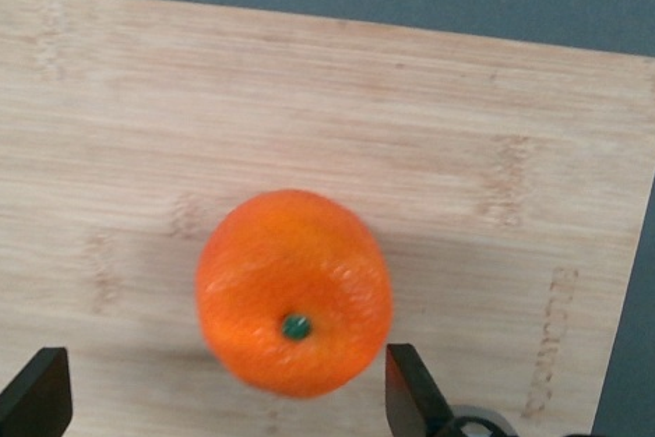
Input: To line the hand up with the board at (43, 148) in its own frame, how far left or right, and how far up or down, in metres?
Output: 0.078 m left / 0.068 m up.
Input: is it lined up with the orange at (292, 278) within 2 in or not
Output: yes
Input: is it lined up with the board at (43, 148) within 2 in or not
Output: no
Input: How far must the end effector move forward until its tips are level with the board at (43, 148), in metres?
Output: 0.058 m forward.
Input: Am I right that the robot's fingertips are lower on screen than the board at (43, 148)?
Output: Yes.
